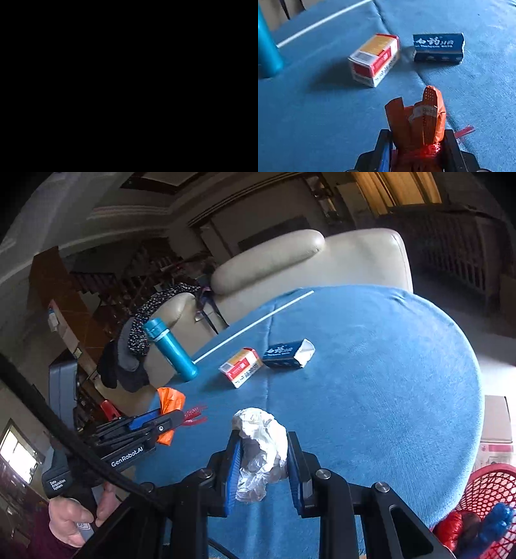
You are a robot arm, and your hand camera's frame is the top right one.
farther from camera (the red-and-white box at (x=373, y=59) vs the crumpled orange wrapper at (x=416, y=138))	red-and-white box
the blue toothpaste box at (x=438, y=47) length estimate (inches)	3
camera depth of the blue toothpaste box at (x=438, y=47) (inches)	14
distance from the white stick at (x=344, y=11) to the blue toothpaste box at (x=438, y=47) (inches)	14
